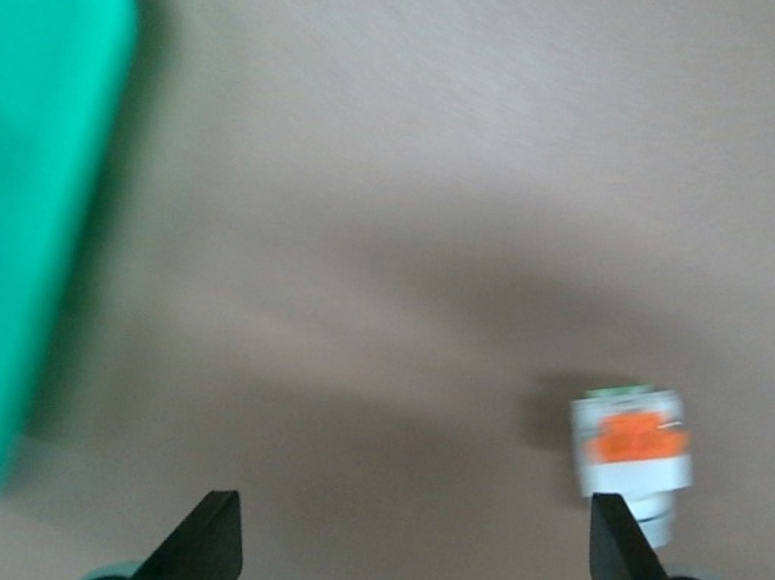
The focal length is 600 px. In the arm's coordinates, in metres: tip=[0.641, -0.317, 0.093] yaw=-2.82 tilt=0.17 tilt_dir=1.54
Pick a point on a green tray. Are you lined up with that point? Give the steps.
Green tray: at (46, 8)
Where the gripper would land: (445, 363)
Error right in the picture ~ -0.157 m
Error up in the picture ~ 0.153 m
Picture right, in the arm's axes = (cos(yaw), sin(yaw)) = (cos(-2.82), sin(-2.82)) = (-0.949, -0.316)
Picture up, in the arm's axes = (-sin(yaw), cos(yaw)) = (0.316, -0.949)
Move = error right * picture right + error up * picture up = -0.157 * (-0.949, -0.316) + 0.153 * (0.316, -0.949) = (0.197, -0.096) m
Goal = tip + move = (0.641, -0.317) + (0.197, -0.096) = (0.838, -0.413) m
Length of the move = sqrt(0.197**2 + (-0.096)**2) = 0.219 m
Lined up (within 0.02 m)? 0.219 >= 0.02, so no
